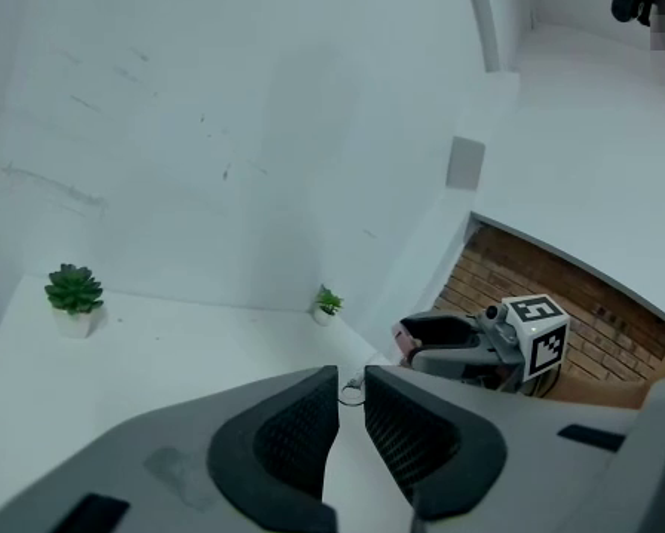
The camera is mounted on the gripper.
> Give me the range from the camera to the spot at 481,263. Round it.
around 37 inches
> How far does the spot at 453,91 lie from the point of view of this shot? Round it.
around 25 inches
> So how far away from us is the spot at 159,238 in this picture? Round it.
around 12 inches
